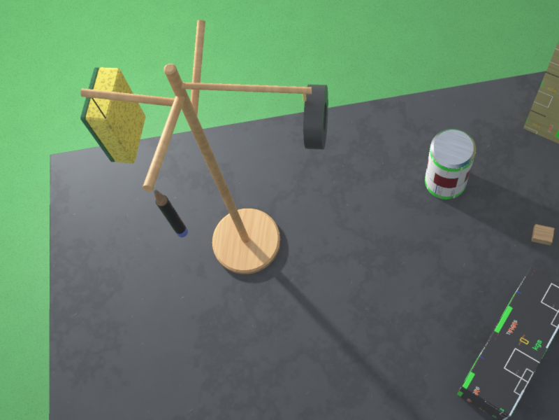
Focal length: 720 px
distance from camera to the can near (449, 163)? 105.2 centimeters
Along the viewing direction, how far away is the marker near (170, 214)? 74.4 centimeters
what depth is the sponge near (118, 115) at 86.5 centimeters
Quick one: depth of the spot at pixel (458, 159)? 105.3 centimeters
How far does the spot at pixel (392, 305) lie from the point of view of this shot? 110.4 centimeters
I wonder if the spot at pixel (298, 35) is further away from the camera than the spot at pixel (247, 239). yes
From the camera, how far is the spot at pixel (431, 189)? 114.9 centimeters
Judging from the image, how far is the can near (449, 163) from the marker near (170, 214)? 48.1 centimeters
